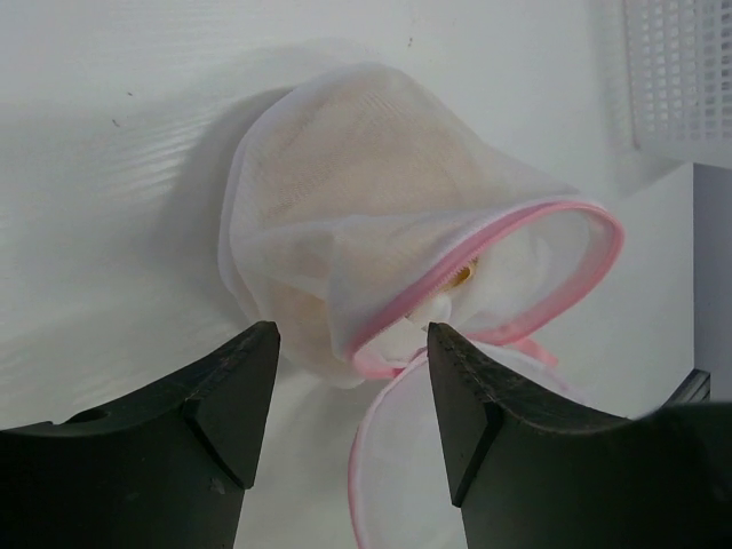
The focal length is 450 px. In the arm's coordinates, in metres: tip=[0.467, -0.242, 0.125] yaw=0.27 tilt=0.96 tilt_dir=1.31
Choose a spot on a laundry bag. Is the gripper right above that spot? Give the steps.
Laundry bag: pixel (326, 172)
Spot straight below the gripper: (251, 298)
Offset right in the image ≈ 0.045 m
Offset up in the image ≈ 0.064 m
Image right, in the arm's axes = (cos(yaw), sin(yaw)) = (cos(0.27), sin(0.27)) = (0.964, 0.267)
Image up, in the arm's axes = (-sin(yaw), cos(yaw)) = (-0.267, 0.964)
Move = offset right · image right + offset up · image up = 0.045 · (0.964, 0.267) + 0.064 · (-0.267, 0.964) = (0.026, 0.074) m
Goal = tip + move = (0.467, -0.242) + (0.026, 0.074) = (0.493, -0.168) m
Distance to move = √(0.026² + 0.074²) = 0.078 m
Lined up (within 0.02 m)? 0.078 ≥ 0.02, so no
